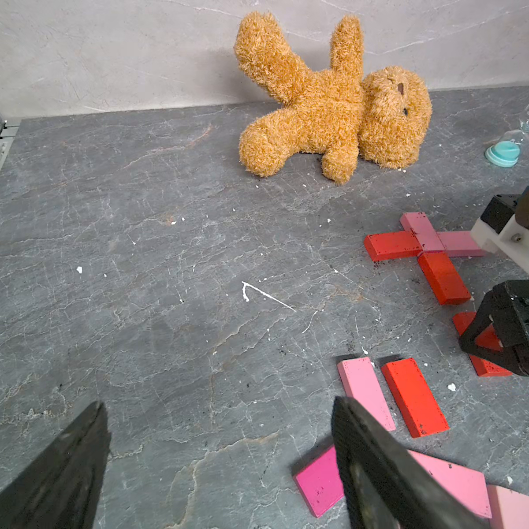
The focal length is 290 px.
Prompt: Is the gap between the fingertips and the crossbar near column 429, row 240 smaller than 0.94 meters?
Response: Yep.

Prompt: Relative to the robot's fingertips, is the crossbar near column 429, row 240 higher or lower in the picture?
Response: Higher.

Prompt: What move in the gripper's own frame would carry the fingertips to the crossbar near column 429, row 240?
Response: Right by 0.261 meters, down by 0.066 meters, forward by 0.275 meters.

